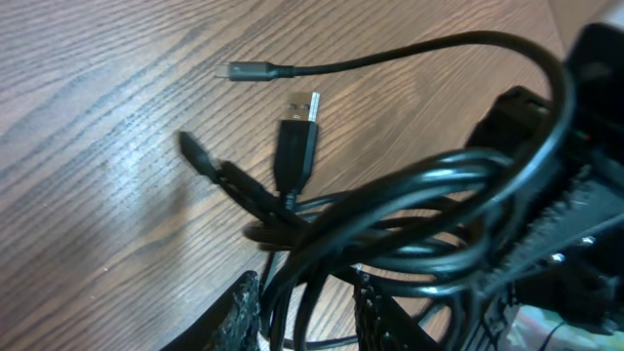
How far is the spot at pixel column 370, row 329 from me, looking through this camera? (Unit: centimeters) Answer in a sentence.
The estimated depth of the spot at pixel column 370, row 329 from the camera is 8 centimeters.

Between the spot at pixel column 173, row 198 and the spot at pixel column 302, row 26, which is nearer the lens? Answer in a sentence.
Depth-wise, of the spot at pixel column 302, row 26 and the spot at pixel column 173, row 198, the nearer is the spot at pixel column 173, row 198.

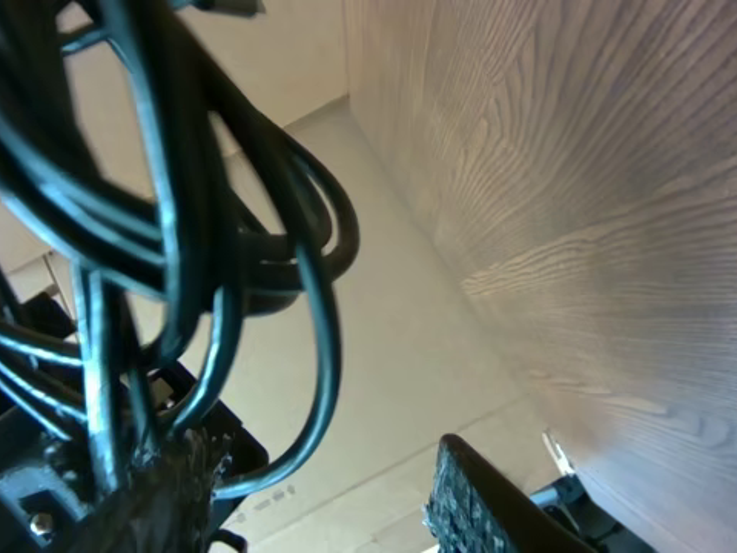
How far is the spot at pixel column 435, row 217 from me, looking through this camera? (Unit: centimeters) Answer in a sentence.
The estimated depth of the spot at pixel column 435, row 217 from the camera is 79 centimeters.

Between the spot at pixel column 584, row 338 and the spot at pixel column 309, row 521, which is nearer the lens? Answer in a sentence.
Depth-wise, of the spot at pixel column 309, row 521 and the spot at pixel column 584, row 338, the nearer is the spot at pixel column 584, row 338.

